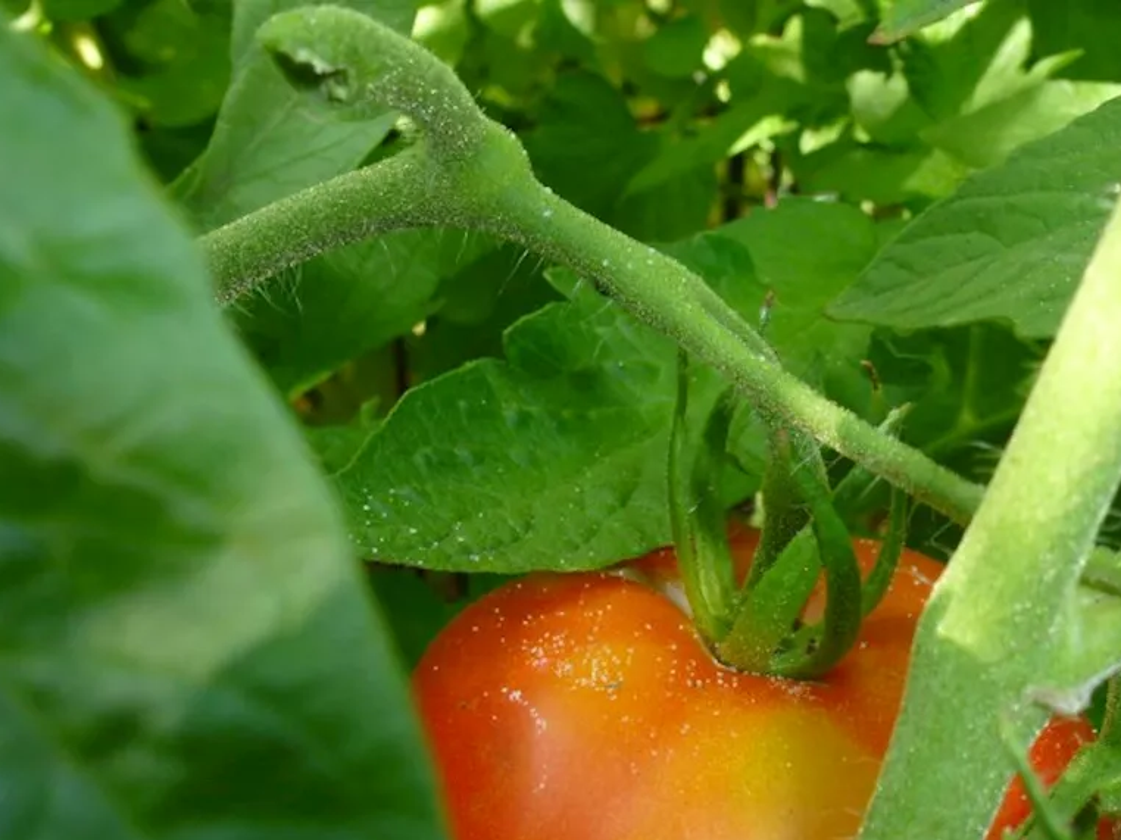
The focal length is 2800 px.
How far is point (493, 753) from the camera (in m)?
0.298
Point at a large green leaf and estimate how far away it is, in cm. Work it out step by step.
Location: (589, 412)
Edges: (359, 549), (874, 240)
Span in pixels = √((874 − 359)² + (549 − 240)²) = 601 px
Real span ≈ 6.9 cm
Distance from the camera = focal length × real span / span in pixels = 2800 × 6.9 / 601 = 32.1 cm
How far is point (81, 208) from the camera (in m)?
0.177
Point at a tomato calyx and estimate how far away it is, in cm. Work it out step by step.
Location: (786, 556)
Edges: (680, 356), (831, 670)
Span in pixels = √((831 − 680)² + (670 − 356)²) = 348 px
Real span ≈ 3.7 cm
Distance from the camera = focal length × real span / span in pixels = 2800 × 3.7 / 348 = 29.8 cm
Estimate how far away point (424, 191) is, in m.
0.277
